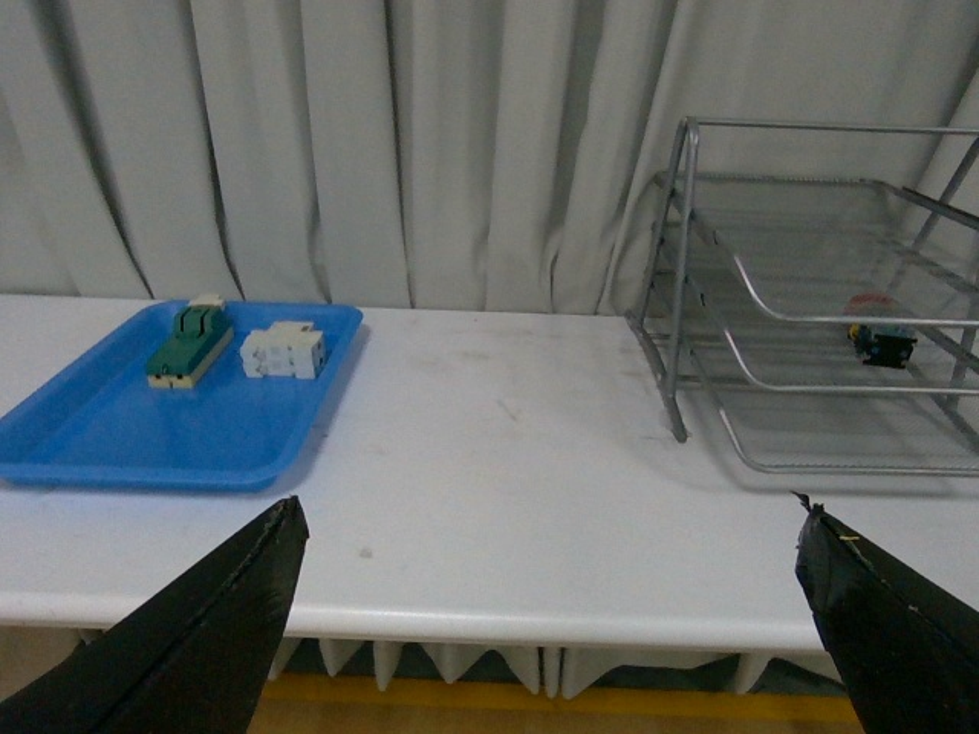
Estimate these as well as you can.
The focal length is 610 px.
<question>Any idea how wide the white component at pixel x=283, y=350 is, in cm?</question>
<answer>8.4cm</answer>
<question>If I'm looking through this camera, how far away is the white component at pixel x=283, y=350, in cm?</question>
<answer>62.8cm</answer>
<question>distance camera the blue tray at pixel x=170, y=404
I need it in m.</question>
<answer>0.595m</answer>
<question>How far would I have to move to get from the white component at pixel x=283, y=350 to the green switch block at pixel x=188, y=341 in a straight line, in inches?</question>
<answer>4.2in</answer>
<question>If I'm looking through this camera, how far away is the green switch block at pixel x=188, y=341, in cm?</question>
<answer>64.2cm</answer>
